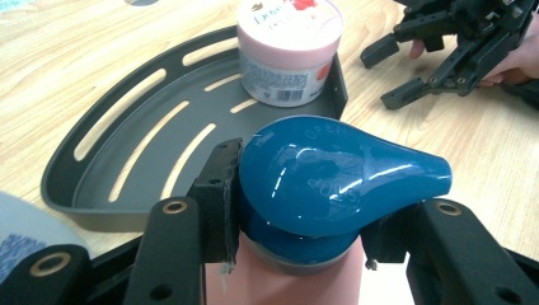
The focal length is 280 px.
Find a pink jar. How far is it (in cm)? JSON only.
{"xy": [289, 48], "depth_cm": 22.0}
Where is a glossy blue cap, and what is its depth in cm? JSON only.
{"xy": [329, 177], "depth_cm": 7.4}
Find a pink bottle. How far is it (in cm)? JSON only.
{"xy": [286, 282], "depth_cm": 9.1}
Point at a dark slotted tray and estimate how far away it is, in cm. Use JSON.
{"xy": [95, 191], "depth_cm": 22.0}
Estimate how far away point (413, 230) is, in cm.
7.7
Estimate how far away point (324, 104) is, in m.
0.284
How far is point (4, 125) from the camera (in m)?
0.249
